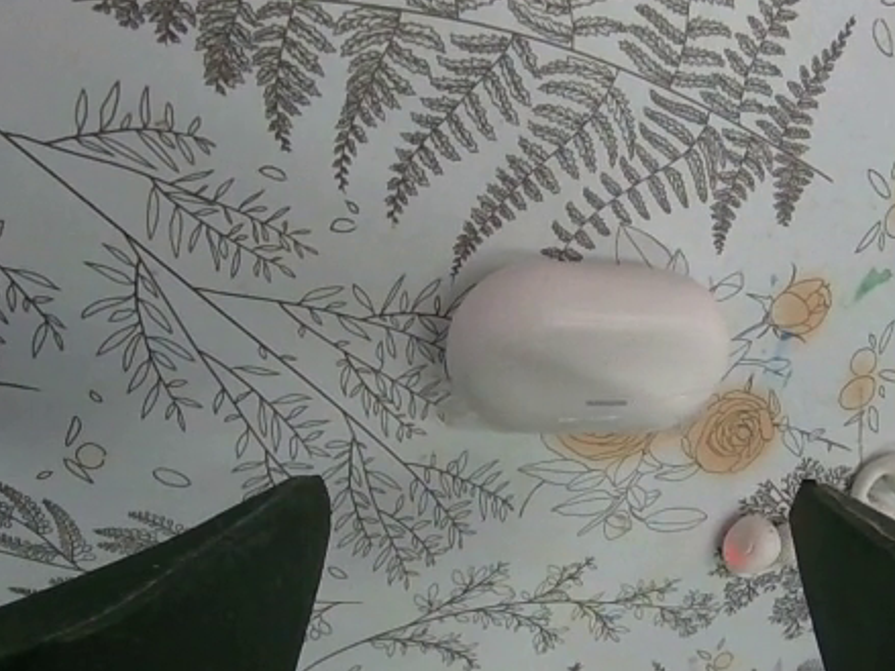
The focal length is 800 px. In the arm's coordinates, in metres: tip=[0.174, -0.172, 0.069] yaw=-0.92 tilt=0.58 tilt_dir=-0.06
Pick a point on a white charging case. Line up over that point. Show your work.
White charging case: pixel (557, 347)
Where the gripper would land: (502, 426)
Error right in the image: about 0.012 m
Error up in the image: about 0.019 m
Image right, in the arm's axes = (cos(yaw), sin(yaw)) = (cos(-0.92), sin(-0.92)) = (0.606, -0.796)
Image up, in the arm's axes = (-sin(yaw), cos(yaw)) = (0.796, 0.606)
Move = error right * image right + error up * image up = 0.012 * (0.606, -0.796) + 0.019 * (0.796, 0.606) = (0.022, 0.002) m
New position = tip + move = (0.174, -0.172) + (0.022, 0.002) = (0.196, -0.170) m
Distance to move = sqrt(0.022^2 + 0.002^2) = 0.022 m
Lined up before the move (within 0.02 m)? 0.022 >= 0.02, so no
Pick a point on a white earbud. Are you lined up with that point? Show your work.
White earbud: pixel (893, 470)
Where the gripper would land: (502, 426)
Error right in the image: about 0.129 m
Error up in the image: about -0.045 m
Image right, in the arm's axes = (cos(yaw), sin(yaw)) = (cos(-0.92), sin(-0.92)) = (0.606, -0.796)
Image up, in the arm's axes = (-sin(yaw), cos(yaw)) = (0.796, 0.606)
Move = error right * image right + error up * image up = 0.129 * (0.606, -0.796) + (-0.045) * (0.796, 0.606) = (0.042, -0.130) m
New position = tip + move = (0.174, -0.172) + (0.042, -0.130) = (0.216, -0.302) m
Distance to move = sqrt(0.042^2 + (-0.130)^2) = 0.137 m
Lined up (within 0.02 m)? 0.137 >= 0.02, so no
